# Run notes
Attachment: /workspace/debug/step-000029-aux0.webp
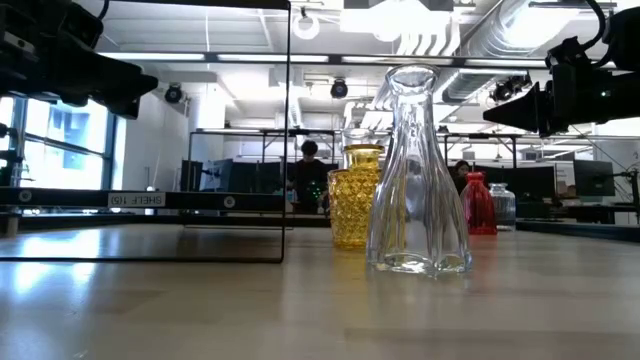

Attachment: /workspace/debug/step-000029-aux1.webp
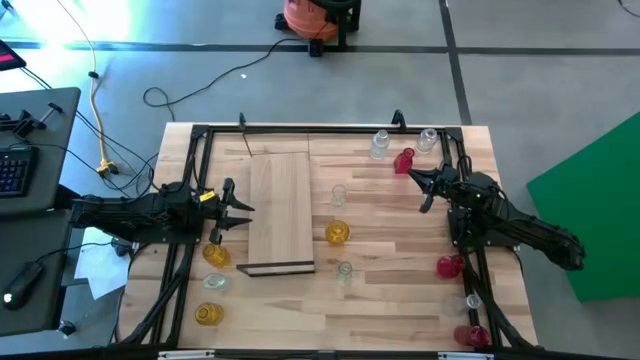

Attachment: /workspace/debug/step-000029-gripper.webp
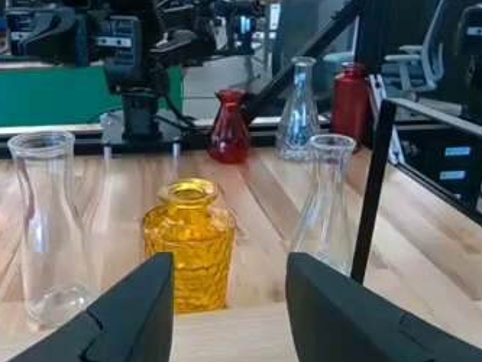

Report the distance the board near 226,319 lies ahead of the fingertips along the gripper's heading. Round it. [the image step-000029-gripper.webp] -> 16 centimeters
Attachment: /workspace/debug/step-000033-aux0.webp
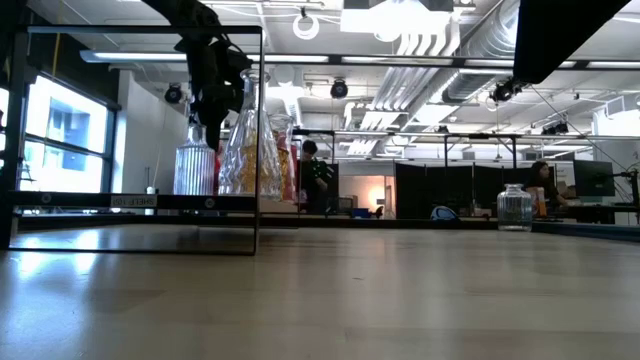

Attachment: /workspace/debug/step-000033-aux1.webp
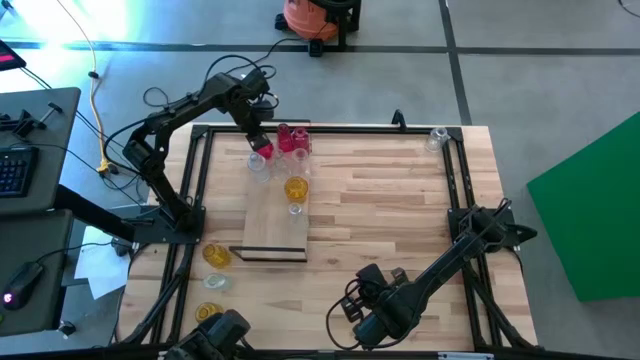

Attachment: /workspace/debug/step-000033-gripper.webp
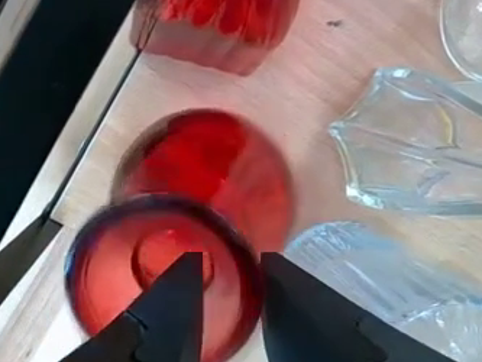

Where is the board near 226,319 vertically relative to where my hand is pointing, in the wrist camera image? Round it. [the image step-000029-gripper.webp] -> Down 12 centimeters
